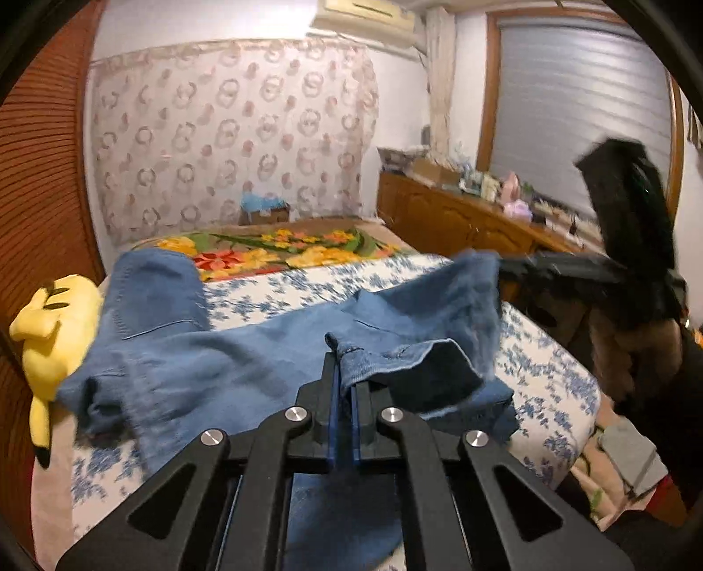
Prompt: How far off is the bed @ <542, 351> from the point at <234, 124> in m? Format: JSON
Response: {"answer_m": 2.09}

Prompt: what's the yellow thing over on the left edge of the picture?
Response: it's a yellow plush toy with black-tipped ears and limbs.

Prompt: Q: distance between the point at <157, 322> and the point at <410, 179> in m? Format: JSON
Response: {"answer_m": 1.97}

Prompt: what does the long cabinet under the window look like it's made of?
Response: it looks like it's made of wood.

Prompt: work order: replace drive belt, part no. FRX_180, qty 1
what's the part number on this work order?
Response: the part number is FRX_180.

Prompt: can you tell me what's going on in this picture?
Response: a black gripper is holding up part of a blue denim garment spread out on a bed in a bedroom, while another gripper is held up on the right.

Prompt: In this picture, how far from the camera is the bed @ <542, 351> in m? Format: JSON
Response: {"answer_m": 0.35}

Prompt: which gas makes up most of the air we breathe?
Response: nitrogen

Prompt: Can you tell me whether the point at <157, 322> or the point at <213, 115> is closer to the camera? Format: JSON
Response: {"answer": "point at <157, 322>"}

